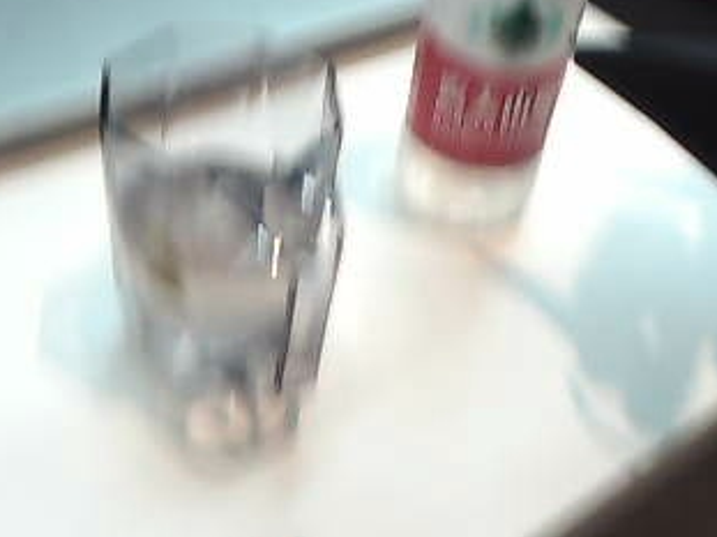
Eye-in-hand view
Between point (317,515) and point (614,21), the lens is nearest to point (317,515).
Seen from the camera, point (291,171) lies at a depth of 0.315 meters.
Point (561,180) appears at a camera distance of 0.494 meters.
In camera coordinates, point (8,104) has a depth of 0.451 meters.
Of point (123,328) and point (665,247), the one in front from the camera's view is point (123,328).
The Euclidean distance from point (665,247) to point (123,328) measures 0.238 meters.
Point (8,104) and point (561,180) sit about 0.253 meters from each other.
